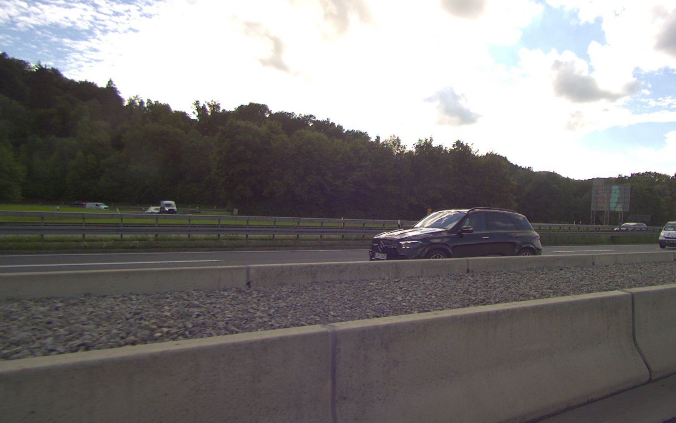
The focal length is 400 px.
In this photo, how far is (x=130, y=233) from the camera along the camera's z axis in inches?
734

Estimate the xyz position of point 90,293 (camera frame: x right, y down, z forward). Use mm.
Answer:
(-2391, 762, 3989)

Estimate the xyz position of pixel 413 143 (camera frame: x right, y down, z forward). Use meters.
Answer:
(11.53, -9.97, 60.96)

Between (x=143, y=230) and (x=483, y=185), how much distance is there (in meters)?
49.6

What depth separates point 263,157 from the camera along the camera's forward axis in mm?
52591

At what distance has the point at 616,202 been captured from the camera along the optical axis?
206 feet

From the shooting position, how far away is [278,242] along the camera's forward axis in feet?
64.9

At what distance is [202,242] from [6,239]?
22.1ft

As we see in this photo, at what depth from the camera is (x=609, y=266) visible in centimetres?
709

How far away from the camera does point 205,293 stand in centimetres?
404

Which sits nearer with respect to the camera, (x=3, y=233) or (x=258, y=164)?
(x=3, y=233)

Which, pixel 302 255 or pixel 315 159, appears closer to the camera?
pixel 302 255

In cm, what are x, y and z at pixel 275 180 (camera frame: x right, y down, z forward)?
(-786, -371, 5149)

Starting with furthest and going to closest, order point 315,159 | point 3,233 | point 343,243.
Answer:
point 315,159
point 343,243
point 3,233

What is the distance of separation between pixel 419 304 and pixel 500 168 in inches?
2351

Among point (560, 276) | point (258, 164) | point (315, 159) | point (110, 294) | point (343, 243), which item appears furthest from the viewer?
point (315, 159)

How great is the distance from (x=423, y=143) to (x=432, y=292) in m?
55.8

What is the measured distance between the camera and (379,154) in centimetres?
5705

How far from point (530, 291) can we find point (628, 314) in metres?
0.98

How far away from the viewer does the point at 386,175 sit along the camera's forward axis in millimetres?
55443

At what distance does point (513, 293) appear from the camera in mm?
4589

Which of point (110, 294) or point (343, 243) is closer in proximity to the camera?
point (110, 294)

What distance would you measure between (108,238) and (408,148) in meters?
50.2
